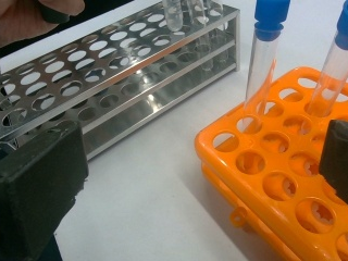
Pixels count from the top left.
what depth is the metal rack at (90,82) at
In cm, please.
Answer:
20.0
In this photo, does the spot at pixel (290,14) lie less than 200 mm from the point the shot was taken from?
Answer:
nope
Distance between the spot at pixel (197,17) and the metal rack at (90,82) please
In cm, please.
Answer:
12.2
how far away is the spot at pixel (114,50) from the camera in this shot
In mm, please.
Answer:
227
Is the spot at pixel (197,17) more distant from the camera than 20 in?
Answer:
nope
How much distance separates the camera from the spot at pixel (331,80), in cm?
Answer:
12.9
